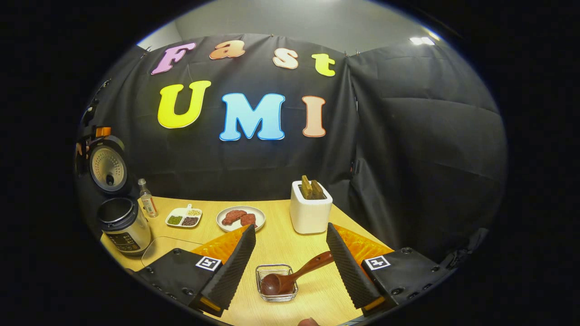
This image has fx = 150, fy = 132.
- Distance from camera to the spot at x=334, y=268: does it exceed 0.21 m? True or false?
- true
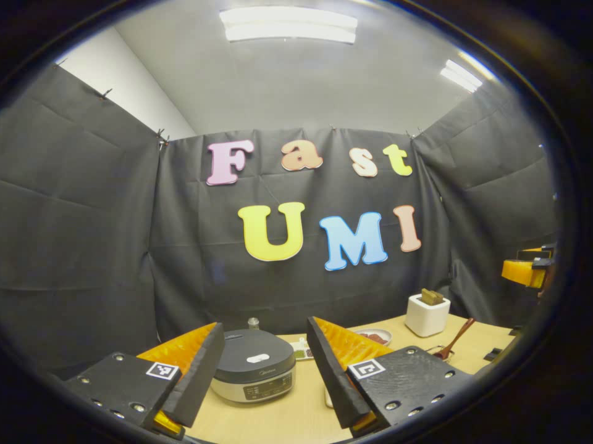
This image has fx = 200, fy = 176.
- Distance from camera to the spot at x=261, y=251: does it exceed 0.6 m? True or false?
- true
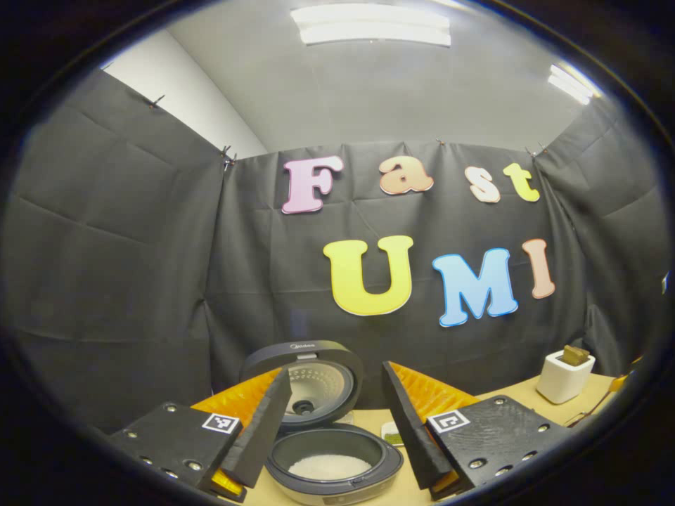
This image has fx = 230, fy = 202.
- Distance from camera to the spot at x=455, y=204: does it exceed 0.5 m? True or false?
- true
